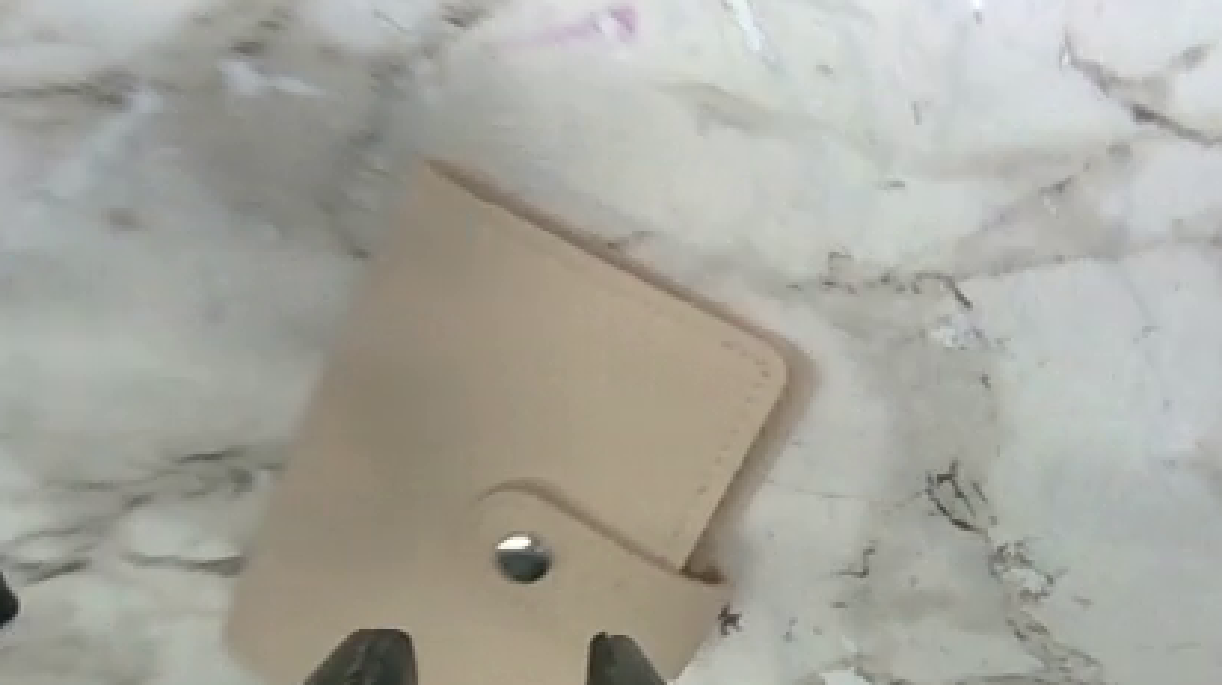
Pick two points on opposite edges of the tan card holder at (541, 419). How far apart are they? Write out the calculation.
Physical size ≈ 8.7 cm
Edge pixels: (312, 404), (715, 620)
Size in the image = √((715 - 312)² + (620 - 404)²) = 457 px
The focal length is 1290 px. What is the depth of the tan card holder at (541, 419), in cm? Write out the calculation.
Depth = focal length × physical size / size in the image = 1290 × 8.7 / 457 = 24.6 cm
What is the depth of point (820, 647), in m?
0.239
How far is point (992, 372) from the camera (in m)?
0.216
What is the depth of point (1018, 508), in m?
0.222
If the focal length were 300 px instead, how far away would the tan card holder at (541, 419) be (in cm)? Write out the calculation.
Depth = focal length × physical size / size in the image = 300 × 8.7 / 457 = 5.7 cm
